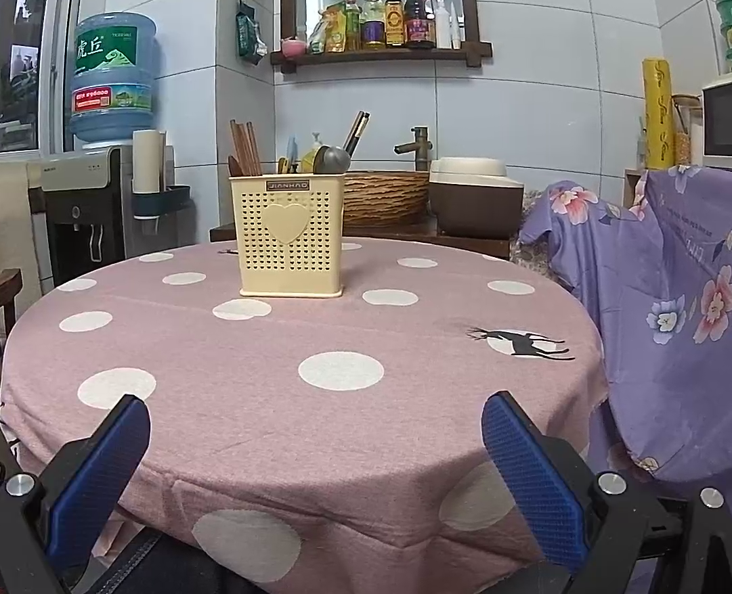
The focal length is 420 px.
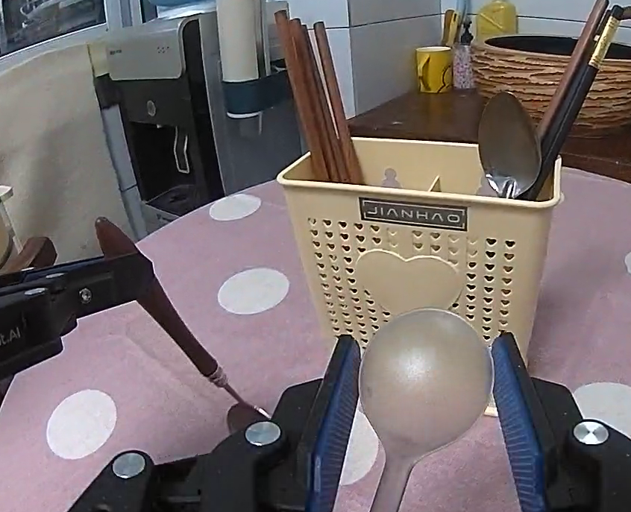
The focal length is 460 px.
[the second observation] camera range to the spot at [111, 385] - 34.8 cm
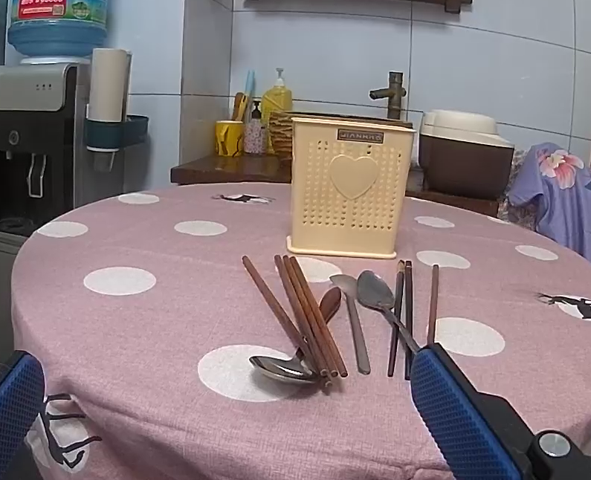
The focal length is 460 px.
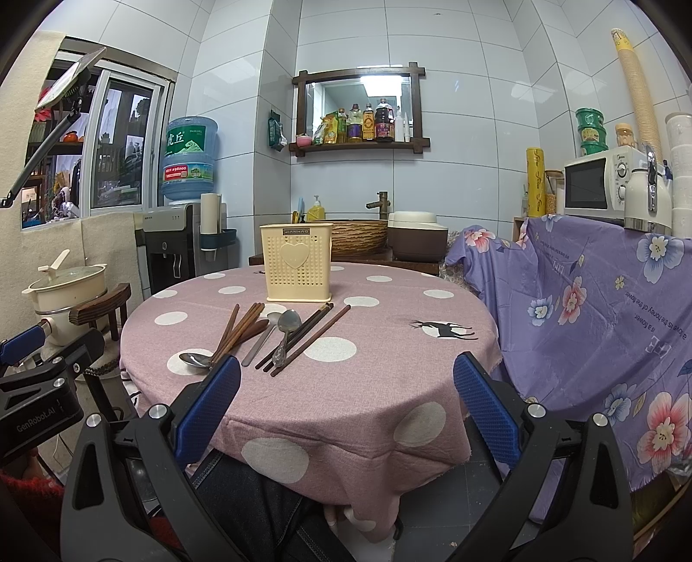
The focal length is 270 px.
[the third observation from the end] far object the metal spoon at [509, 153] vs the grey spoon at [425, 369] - the metal spoon
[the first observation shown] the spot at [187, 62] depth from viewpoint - 102.3 cm
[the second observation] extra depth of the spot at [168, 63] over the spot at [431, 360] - 65.8 cm
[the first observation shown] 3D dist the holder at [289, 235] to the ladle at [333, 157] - 11.6 cm
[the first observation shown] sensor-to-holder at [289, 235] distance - 50.6 cm
